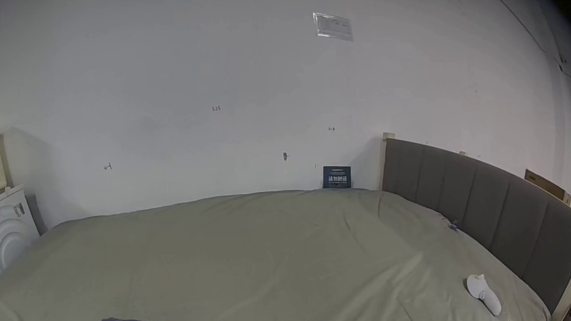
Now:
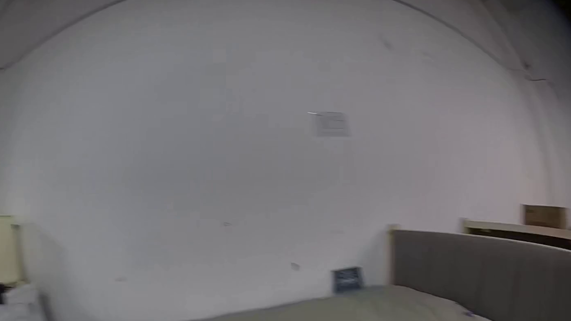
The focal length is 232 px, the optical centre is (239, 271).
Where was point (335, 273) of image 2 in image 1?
[326, 169]
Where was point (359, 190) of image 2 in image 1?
[359, 94]
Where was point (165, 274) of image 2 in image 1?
[152, 158]
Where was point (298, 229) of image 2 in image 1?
[292, 120]
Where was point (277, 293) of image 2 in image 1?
[265, 180]
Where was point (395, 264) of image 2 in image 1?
[387, 171]
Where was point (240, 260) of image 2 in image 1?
[229, 144]
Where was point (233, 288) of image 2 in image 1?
[221, 172]
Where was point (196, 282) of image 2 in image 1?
[183, 165]
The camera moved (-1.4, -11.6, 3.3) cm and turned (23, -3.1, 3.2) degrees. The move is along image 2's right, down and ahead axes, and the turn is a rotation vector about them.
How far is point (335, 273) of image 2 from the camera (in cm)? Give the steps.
Match in image 1: (326, 169)
Lens distortion: too large to triangulate
Depth by eye ≈ 123.7 cm
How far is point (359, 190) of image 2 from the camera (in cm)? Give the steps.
Match in image 1: (359, 94)
Lens distortion: too large to triangulate
Depth by eye ≈ 116.3 cm
